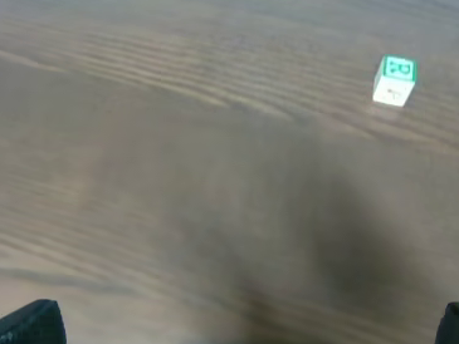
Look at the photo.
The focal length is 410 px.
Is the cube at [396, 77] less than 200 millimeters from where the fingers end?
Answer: no
